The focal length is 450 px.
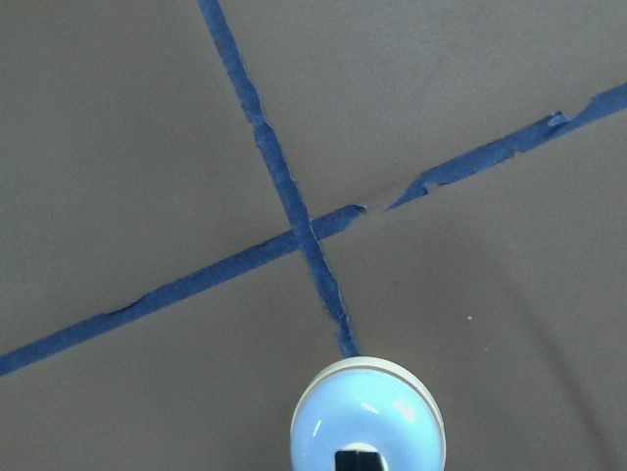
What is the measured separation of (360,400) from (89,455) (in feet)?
0.48

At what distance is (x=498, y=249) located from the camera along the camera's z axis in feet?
0.66

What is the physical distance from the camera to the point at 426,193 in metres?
0.21

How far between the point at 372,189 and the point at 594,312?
0.355 feet

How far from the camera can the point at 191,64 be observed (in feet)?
0.77

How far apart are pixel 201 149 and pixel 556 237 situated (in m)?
0.17

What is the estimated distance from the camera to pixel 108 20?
24.6 centimetres

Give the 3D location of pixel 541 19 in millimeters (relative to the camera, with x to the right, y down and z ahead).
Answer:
(103, -98, 206)

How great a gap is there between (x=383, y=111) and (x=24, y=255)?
204mm

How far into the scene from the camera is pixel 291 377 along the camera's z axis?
8.36 inches

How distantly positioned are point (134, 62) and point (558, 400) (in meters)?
0.26

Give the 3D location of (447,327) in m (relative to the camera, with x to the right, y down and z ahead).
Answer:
(0.059, 0.041, 0.202)

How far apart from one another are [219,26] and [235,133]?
2.30 inches

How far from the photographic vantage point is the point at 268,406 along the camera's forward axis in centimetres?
21.3

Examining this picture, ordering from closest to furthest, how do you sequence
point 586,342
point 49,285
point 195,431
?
point 586,342 < point 195,431 < point 49,285

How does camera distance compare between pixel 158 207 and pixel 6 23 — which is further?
pixel 6 23

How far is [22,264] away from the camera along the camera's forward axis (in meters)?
0.24

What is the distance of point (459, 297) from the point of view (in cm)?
20.2

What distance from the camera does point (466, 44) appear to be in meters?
0.21

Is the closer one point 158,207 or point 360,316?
point 360,316

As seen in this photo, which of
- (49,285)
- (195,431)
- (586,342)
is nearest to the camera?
(586,342)

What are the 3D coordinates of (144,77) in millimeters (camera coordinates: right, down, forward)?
(-90, -83, 239)

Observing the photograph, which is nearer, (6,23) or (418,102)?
(418,102)
